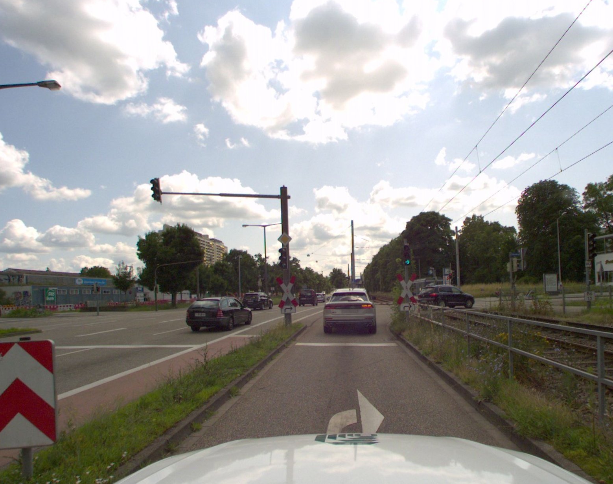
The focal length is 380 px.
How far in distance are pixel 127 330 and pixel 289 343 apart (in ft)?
30.9

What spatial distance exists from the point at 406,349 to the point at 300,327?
6054 millimetres

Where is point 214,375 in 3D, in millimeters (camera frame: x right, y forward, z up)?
(-1433, 5900, -2074)

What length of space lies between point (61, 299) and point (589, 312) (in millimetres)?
75004

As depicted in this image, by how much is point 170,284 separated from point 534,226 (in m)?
57.0

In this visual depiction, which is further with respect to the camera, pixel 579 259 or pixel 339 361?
pixel 579 259

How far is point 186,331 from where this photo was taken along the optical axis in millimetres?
16124

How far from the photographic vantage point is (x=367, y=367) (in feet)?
24.9

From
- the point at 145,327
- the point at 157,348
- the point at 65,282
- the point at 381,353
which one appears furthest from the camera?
the point at 65,282

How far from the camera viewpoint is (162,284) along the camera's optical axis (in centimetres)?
5424

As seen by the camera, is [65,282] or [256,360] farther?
[65,282]

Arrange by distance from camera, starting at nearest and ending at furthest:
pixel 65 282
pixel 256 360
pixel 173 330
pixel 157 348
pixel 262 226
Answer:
pixel 256 360
pixel 157 348
pixel 173 330
pixel 262 226
pixel 65 282

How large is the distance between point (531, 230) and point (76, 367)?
72794mm

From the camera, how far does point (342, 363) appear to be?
8.08 meters

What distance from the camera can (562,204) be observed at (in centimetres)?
5670

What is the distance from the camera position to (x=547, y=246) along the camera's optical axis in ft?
188

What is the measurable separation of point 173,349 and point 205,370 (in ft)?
17.8

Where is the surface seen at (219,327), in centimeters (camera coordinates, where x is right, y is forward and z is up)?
(-348, 1541, -342)

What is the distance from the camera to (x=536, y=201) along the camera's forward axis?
62.5 metres

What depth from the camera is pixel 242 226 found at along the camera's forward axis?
49.9 meters

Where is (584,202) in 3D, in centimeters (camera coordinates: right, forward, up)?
(4501, 5925, 640)

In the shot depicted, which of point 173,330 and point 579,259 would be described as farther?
point 579,259

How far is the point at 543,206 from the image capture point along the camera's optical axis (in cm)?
5818
